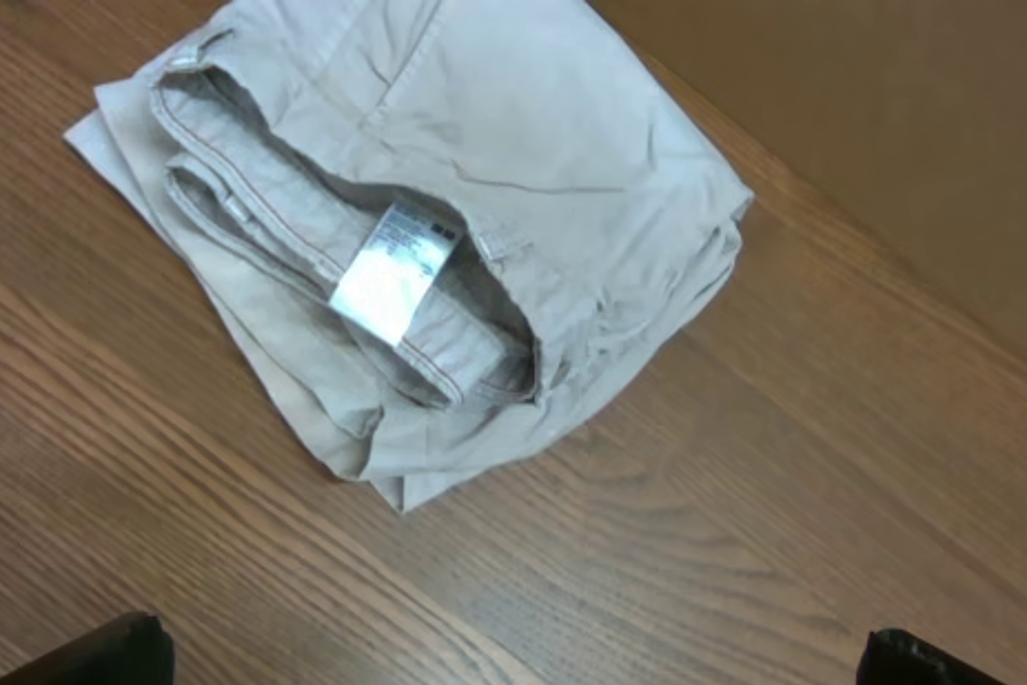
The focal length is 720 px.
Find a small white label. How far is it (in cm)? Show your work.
Location: (391, 275)
Edges: (361, 325), (429, 211)
Apparent span = √((429 - 361)² + (325 - 211)²) = 133 px
Physical span ≈ 6.5 cm
Distance from the camera = focal length × physical span / apparent span = 720 × 6.5 / 133 = 35.2 cm
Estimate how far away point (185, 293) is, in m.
0.354
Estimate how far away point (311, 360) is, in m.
0.350
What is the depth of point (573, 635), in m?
0.361
